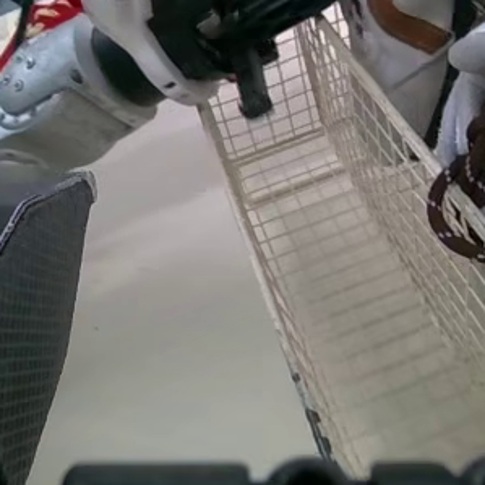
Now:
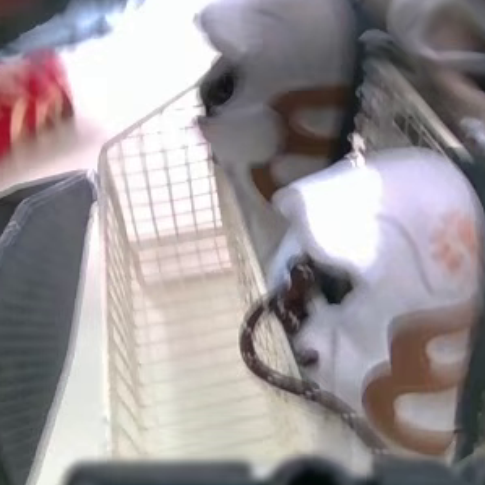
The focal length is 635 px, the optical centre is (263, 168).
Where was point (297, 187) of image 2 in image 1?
[484, 36]
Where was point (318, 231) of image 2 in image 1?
out of view
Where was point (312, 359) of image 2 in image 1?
out of view
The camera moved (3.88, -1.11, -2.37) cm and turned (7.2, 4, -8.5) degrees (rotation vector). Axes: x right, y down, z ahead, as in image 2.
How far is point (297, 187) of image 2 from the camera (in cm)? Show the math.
Same point in image 1: (484, 36)
Lens distortion: small
Corrected for the turn = (484, 36) rotated by (-7.2, -4, 8.5) degrees = (443, 149)
Parallax in x = 443 - 297 = 146 px
Pixels from centre = 443 - 263 = 180 px
Depth = (focal length · move right - pixels from centre · move ahead) / parallax = (635 · 3.88 - 180 · (-2.37)) / 146 = (2463.8 - (-426.6)) / 146 = 2890.4 / 146 = 19.8 cm
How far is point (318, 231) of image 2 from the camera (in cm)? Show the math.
Same point in image 1: out of view, so can't triangulate
Estimated depth ≈ 18.2 cm
